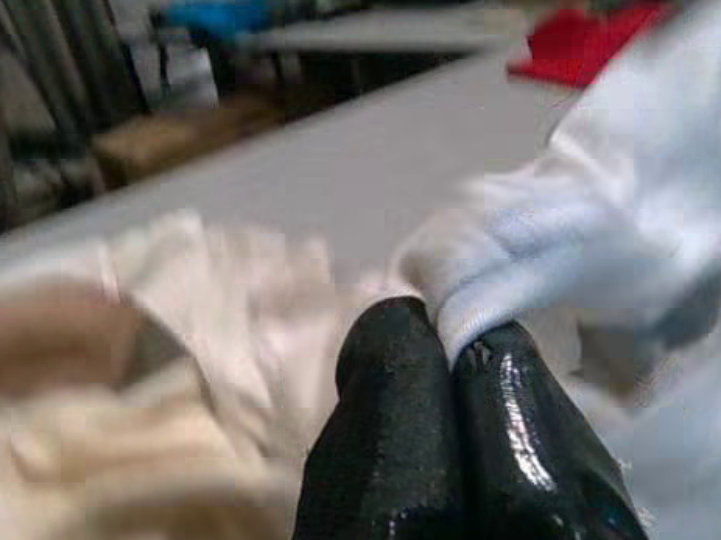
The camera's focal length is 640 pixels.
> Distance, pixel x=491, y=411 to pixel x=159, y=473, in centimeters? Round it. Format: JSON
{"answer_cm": 13}
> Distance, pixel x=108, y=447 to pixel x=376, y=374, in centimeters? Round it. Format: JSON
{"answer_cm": 13}
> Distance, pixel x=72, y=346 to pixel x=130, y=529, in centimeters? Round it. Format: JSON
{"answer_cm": 8}
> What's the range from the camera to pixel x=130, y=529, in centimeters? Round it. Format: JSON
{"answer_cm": 16}
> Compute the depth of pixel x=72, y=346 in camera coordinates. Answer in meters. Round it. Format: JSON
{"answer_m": 0.22}
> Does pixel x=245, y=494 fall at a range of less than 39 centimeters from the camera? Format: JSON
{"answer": true}
